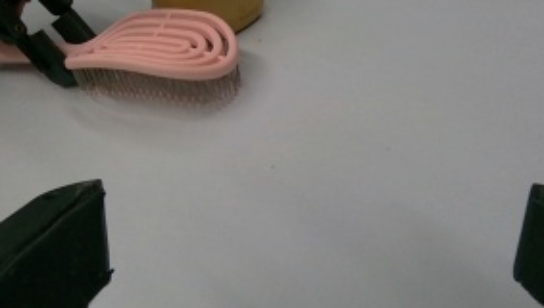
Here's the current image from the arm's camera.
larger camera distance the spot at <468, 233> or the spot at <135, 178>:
the spot at <135, 178>
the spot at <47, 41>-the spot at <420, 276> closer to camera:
the spot at <420, 276>
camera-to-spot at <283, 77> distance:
0.270 metres
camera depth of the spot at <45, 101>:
0.298 metres
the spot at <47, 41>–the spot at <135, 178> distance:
0.130 metres
